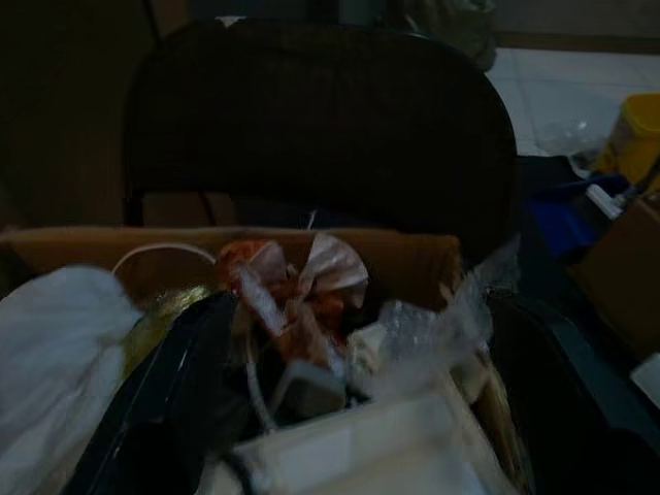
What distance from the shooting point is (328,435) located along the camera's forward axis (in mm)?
243

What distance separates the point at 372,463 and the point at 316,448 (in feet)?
0.107

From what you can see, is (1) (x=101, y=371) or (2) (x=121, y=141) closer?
(1) (x=101, y=371)

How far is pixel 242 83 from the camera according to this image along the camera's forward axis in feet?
1.280

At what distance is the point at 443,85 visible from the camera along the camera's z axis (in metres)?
0.347

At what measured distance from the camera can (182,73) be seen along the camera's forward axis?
0.405 meters

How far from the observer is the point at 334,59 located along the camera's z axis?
36.2cm

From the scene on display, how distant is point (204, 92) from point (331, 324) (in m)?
0.256

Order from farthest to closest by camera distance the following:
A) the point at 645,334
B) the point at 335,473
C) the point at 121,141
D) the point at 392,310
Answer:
the point at 645,334
the point at 121,141
the point at 392,310
the point at 335,473

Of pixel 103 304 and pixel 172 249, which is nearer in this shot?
pixel 103 304

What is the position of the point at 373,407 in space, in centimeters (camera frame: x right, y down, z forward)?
(2.6, 10.0, 25.1)

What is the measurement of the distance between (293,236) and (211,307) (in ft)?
0.834

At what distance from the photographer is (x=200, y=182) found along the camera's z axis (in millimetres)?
439

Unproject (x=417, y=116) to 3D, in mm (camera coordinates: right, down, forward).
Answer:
(74, -106, 358)

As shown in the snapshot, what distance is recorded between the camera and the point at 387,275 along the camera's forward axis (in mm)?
381

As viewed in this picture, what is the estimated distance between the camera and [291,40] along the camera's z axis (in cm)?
36.7

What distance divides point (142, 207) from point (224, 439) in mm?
322

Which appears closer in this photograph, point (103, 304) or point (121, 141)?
point (103, 304)

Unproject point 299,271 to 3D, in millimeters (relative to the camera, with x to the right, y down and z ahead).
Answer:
(-24, 24, 330)

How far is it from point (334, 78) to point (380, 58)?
42 mm

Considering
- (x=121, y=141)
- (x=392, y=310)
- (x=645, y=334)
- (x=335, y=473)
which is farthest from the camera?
(x=645, y=334)

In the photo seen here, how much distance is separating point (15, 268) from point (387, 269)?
0.348m

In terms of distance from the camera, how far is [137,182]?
45.4 cm
